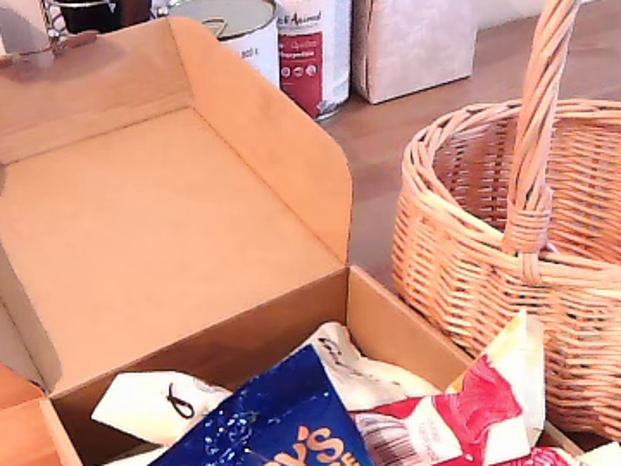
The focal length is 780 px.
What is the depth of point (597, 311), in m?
0.333
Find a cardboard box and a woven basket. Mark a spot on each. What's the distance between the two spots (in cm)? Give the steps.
Cardboard box: at (413, 44), depth ≈ 65.1 cm
Woven basket: at (613, 218), depth ≈ 46.3 cm
Difference in the image plane ≈ 18.9 cm
Depth difference = 65.1 - 46.3 = 18.8 cm
Straight-line distance = √(difference in the image plane² + depth difference²) = √(18.9² + 18.8²) = 26.7 cm
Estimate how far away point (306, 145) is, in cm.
41.3
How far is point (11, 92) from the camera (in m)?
0.481
